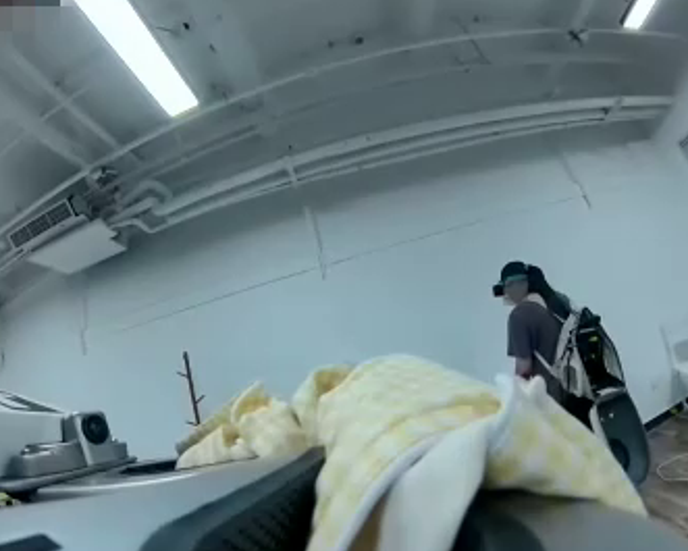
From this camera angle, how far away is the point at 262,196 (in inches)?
106.80

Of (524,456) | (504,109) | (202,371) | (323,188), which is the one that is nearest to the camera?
(524,456)

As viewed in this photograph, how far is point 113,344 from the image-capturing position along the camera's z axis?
2507 mm

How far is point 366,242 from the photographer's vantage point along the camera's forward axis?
2477 millimetres

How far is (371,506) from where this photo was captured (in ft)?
0.277

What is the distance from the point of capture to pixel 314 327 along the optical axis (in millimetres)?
2336

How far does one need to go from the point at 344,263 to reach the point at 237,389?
1287 millimetres

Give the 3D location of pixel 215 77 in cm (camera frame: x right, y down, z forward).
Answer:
(-100.3, -153.5, 213.5)

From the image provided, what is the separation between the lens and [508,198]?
2.440m

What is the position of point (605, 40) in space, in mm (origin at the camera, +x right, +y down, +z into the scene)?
(2527, -2346, 2101)

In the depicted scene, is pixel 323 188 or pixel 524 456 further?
pixel 323 188

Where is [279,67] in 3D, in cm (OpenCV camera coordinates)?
(-53.4, -170.2, 229.8)

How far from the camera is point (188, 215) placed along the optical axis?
2.279 m

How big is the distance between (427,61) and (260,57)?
145.3 cm

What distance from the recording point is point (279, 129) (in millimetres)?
2730

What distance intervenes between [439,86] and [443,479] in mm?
3276

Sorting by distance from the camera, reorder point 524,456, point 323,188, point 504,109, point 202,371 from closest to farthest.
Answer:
point 524,456, point 504,109, point 202,371, point 323,188

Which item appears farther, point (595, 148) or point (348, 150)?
point (595, 148)

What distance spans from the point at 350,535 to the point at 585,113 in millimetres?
3192

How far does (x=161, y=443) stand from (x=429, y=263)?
8.690 feet

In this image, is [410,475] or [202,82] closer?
[410,475]

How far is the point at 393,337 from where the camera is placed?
224.6 cm

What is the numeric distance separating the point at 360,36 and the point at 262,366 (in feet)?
9.002
